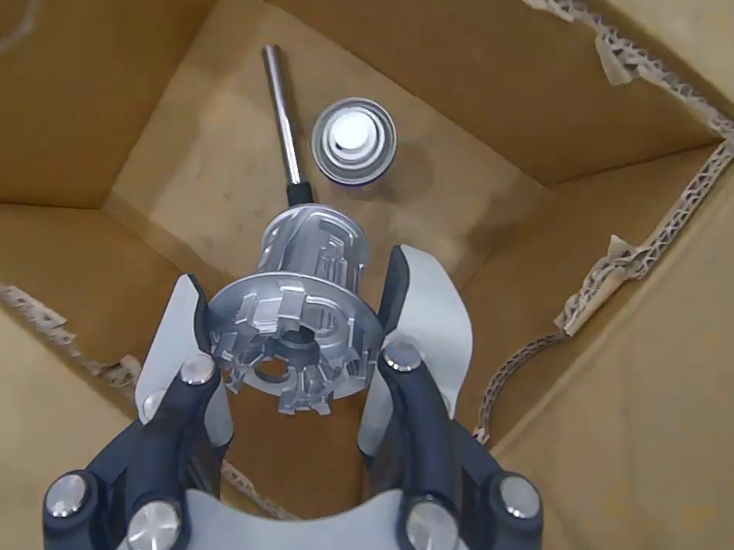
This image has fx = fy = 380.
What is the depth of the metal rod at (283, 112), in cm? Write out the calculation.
Actual size ≈ 10.7 cm
Edge pixels: (270, 44), (298, 183)
Apparent size = √((298 − 270)² + (183 − 44)²) = 142 px
Distance from the camera = focal length × actual size / apparent size = 380 × 10.7 / 142 = 28.6 cm
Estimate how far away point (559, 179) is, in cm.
23.6
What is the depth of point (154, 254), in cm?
31.7
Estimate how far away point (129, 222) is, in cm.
32.3
